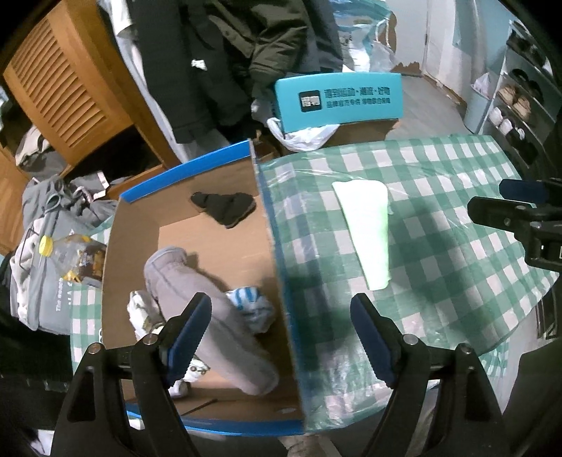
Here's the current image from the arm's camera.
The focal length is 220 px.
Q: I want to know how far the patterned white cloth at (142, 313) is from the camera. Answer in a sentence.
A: The camera sees the patterned white cloth at (142, 313) at a depth of 202 millimetres.
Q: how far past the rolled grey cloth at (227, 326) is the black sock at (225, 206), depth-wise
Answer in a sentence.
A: The depth of the black sock at (225, 206) exceeds that of the rolled grey cloth at (227, 326) by 110 millimetres.
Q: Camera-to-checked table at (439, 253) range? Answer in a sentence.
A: The checked table at (439, 253) lies at roughly 259 millimetres from the camera.
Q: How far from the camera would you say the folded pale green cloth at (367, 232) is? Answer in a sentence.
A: By my estimate, the folded pale green cloth at (367, 232) is 275 millimetres from the camera.
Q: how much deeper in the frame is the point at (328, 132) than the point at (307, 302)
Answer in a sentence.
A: In this image, the point at (328, 132) is behind the point at (307, 302) by roughly 216 millimetres.
